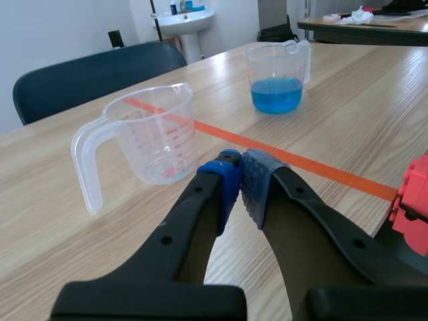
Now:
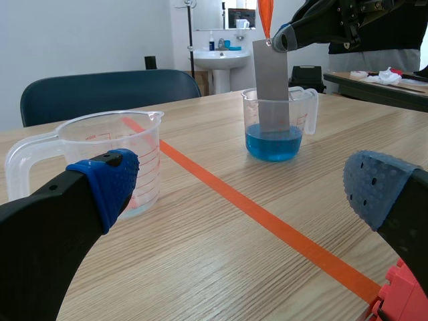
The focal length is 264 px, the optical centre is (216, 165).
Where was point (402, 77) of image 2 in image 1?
[374, 14]
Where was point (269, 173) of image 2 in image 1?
[281, 123]
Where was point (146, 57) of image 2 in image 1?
[109, 33]
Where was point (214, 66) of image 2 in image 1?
[181, 31]
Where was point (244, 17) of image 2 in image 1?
out of view
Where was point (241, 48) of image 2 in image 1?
[204, 7]
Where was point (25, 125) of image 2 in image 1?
[24, 123]
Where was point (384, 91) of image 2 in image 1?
[358, 31]
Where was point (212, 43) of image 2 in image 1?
[174, 6]
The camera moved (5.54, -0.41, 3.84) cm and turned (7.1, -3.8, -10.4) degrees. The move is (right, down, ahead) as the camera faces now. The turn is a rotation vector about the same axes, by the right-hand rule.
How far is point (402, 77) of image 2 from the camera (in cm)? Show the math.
Same point in image 1: (374, 14)
Lens distortion: small
Corrected for the turn = (374, 14) rotated by (-7.1, 3.8, 10.4) degrees = (411, 80)
Disparity in x = 411 - 402 = 9 px, too small to triangulate
Estimated depth ≈ 91.5 cm
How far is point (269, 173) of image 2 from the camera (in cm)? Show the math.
Same point in image 1: (281, 123)
Lens distortion: small
Corrected for the turn = (281, 123) rotated by (-7.1, 3.8, 10.4) degrees = (303, 169)
Disparity in x = 303 - 269 = 34 px
Pixels from centre = 303 - 216 = 87 px
Depth = (focal length * move right - pixels from centre * move ahead) / disparity = (264 * 5.54 - 87 * 3.84) / 34 = (1462.56 - 334.08) / 34 = 1128.48 / 34 = 33.2 cm
